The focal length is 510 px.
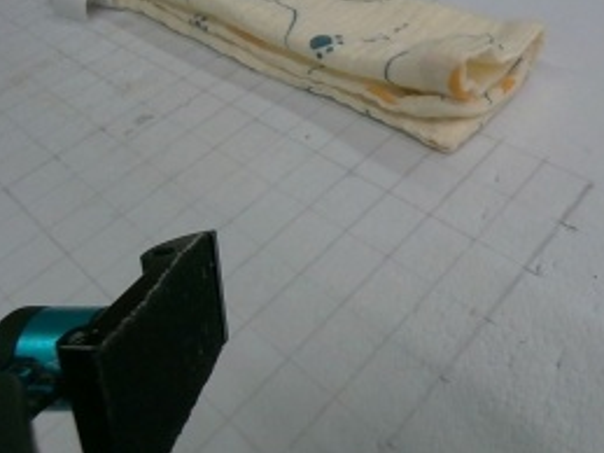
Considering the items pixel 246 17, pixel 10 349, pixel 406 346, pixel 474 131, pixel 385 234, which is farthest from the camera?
pixel 246 17

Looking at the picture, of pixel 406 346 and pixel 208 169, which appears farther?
pixel 208 169

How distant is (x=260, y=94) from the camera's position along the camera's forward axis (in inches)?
9.70

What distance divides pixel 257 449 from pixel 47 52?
0.888 ft

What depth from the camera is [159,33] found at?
305 millimetres

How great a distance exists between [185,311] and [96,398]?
0.024 meters

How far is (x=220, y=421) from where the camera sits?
0.146 m

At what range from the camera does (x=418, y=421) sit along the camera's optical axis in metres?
0.133

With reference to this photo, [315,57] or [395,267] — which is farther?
[315,57]

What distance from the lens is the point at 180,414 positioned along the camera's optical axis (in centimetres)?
8.4

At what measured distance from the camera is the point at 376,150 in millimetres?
205

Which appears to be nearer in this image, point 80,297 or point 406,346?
point 406,346

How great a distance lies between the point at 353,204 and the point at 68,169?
130mm

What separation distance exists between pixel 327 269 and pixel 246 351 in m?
0.037

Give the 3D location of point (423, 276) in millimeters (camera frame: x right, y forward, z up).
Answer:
(40, 162, -16)

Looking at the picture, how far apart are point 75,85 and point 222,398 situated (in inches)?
8.05

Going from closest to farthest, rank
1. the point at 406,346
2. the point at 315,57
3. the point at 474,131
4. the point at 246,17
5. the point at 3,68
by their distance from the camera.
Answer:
the point at 406,346 → the point at 474,131 → the point at 315,57 → the point at 246,17 → the point at 3,68

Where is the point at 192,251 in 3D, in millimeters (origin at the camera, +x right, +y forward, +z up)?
(-19, 94, -4)

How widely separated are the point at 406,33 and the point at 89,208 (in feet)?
0.504

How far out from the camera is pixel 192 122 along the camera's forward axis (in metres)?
0.242

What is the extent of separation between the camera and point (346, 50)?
0.213m

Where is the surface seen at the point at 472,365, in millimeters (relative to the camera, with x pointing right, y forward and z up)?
(49, 139, -40)

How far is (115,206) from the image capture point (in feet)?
0.704
